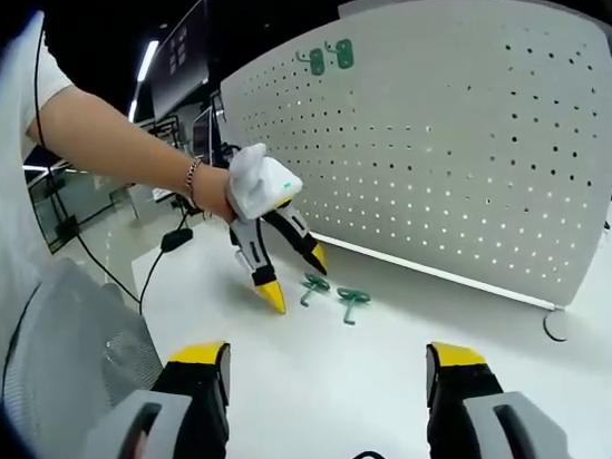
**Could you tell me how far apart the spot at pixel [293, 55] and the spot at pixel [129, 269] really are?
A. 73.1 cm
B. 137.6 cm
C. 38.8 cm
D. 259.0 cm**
D

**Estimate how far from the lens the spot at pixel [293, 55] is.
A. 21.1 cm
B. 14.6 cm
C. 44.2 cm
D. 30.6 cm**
D

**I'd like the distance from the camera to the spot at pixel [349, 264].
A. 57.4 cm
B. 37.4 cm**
B

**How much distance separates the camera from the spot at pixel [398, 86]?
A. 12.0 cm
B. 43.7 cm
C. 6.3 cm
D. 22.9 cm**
D

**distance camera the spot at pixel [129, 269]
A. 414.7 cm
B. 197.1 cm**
B

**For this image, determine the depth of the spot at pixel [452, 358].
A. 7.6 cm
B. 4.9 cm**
A

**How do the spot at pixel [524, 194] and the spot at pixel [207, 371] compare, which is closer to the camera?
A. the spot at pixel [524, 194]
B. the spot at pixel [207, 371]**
B

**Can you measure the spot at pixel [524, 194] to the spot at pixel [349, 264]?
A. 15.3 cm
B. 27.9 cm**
B

